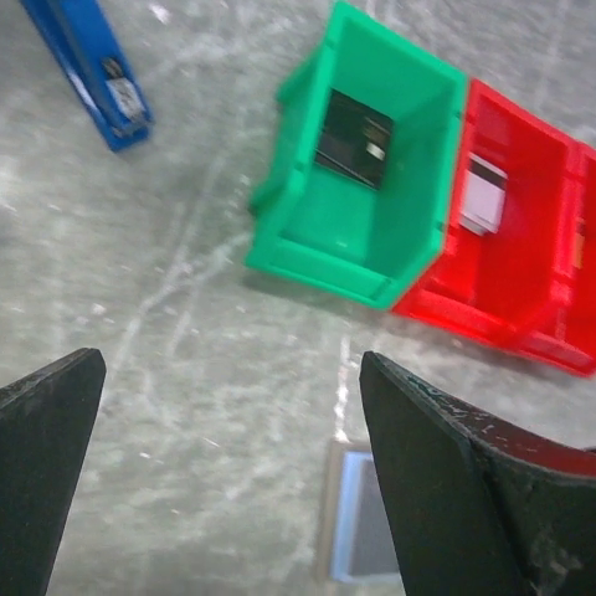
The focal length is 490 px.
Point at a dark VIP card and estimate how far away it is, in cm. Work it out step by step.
Position in the image: (356, 133)
Edges: (346, 176), (364, 106)
Size in the image = √((364 - 346)² + (176 - 106)²) = 72 px
Actual size ≈ 6.2 cm
Distance from the camera = focal length · actual size / size in the image = 490 · 6.2 / 72 = 42.2 cm
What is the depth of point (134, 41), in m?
0.346
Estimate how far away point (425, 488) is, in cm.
10.1
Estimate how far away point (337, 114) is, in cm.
39.2
